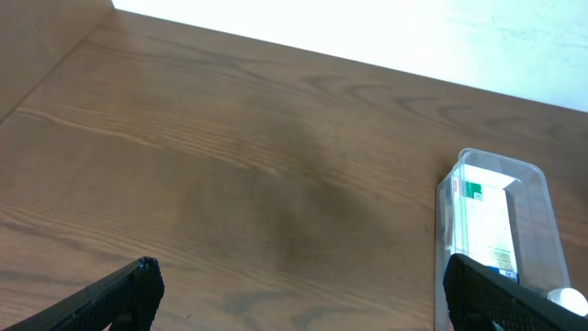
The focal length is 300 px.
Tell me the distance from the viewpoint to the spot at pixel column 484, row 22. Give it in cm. Measured from the camera, the spot at pixel column 484, row 22 is 56.1 cm away.
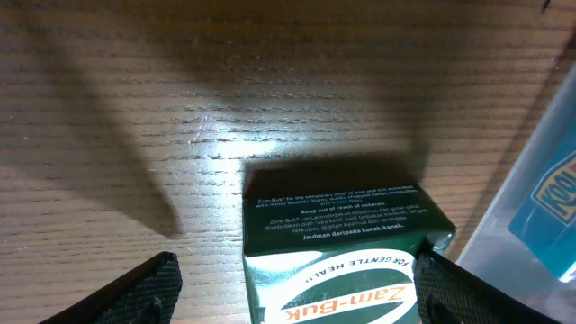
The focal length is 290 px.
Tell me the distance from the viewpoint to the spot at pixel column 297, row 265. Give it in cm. Measured from the camera, the spot at pixel column 297, row 265 is 8.0 cm away.
